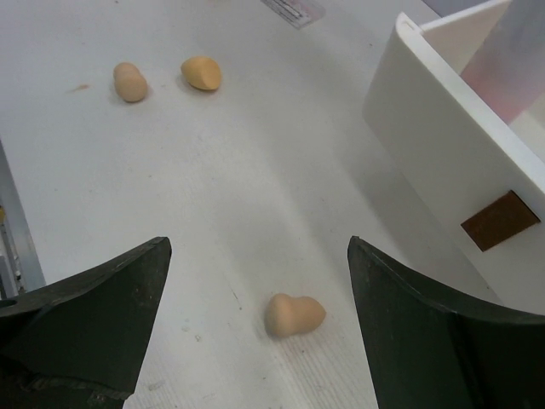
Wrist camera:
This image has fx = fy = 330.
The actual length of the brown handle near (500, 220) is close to 3.4 centimetres.
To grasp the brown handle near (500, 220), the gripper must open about 2.0 centimetres.
